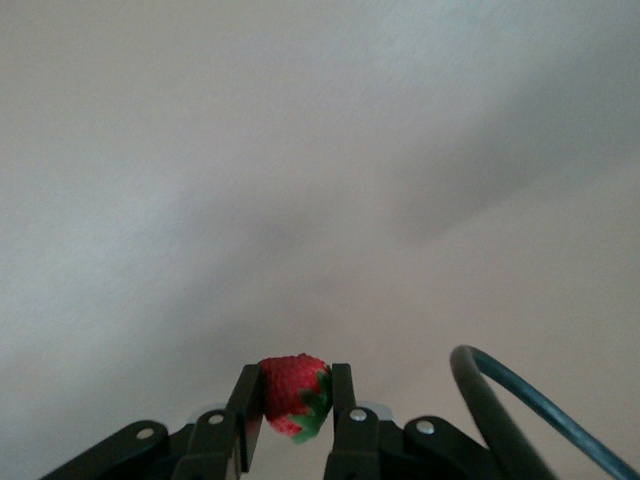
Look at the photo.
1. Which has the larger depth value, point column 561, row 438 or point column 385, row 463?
point column 561, row 438
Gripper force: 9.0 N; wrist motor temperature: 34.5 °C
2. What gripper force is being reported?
The reported gripper force is 9.0 N.
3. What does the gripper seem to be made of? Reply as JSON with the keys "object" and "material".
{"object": "gripper", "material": "black plastic or coated metal, with metal screws"}
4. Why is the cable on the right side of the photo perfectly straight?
It isn't; it bends in a loop.
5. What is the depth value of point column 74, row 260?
0.318 m
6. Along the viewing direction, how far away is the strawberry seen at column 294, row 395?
0.144 m
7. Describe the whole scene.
A black two-fingered gripper at the bottom of the view holds a red strawberry with green leaves between its fingertips. A dark cable curves up at the lower right. Behind them is a plain, pale grey surface with soft shadows and patches of light.
